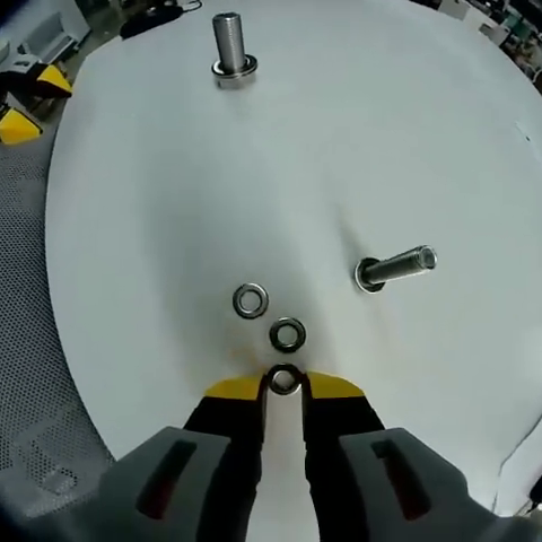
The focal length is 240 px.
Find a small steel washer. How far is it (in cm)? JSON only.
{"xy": [248, 288], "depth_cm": 13.0}
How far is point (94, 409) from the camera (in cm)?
12.0
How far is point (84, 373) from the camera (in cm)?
12.4
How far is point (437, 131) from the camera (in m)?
0.15
